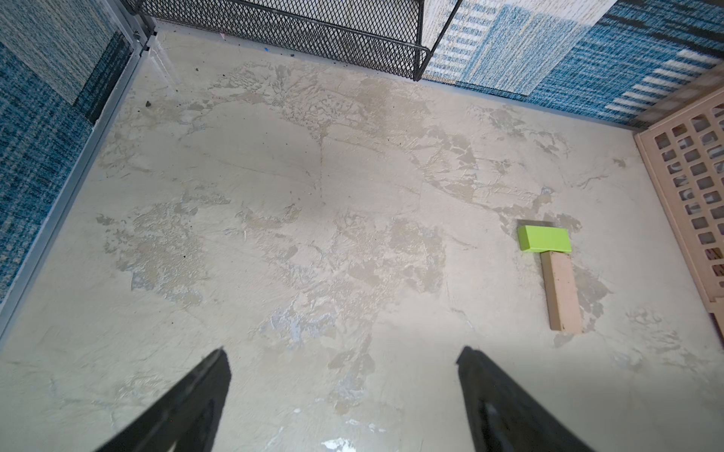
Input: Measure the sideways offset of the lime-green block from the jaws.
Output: Roughly 23.6 centimetres right.
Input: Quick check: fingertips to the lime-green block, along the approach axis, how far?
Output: 21.6 centimetres.
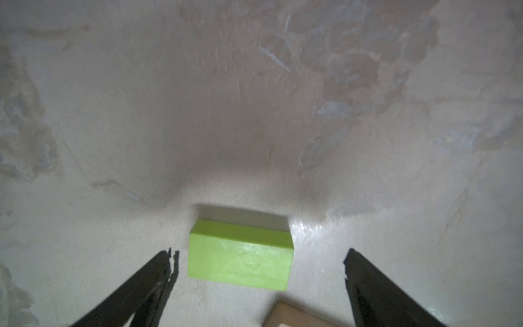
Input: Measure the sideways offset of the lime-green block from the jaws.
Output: Roughly 1.2 centimetres left.
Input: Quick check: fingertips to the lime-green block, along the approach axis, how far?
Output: 1.0 centimetres.
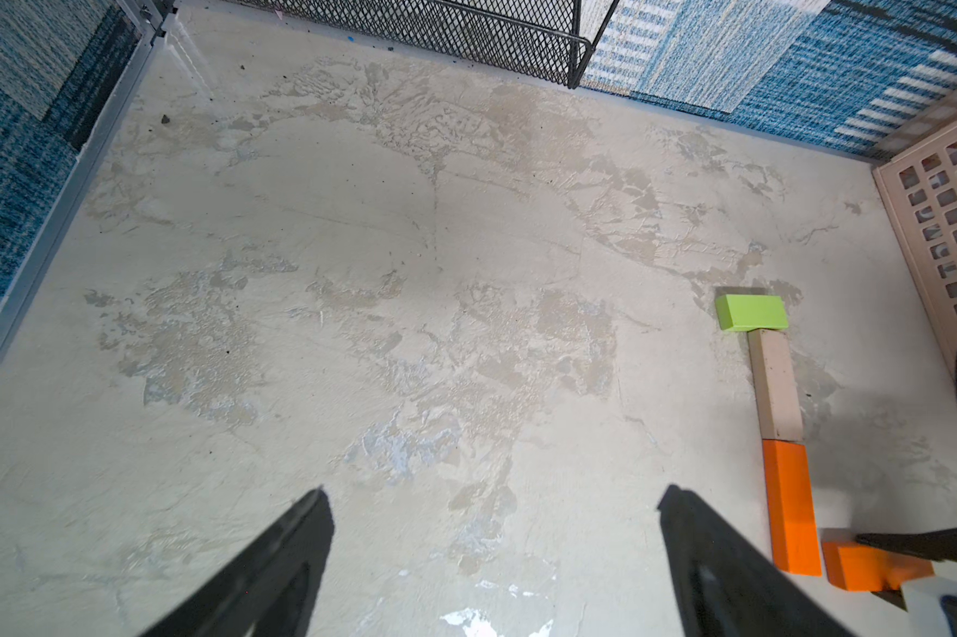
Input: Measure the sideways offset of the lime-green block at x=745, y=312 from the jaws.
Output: Roughly 21.3 centimetres right.
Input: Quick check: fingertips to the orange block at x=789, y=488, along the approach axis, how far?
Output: 13.6 centimetres.
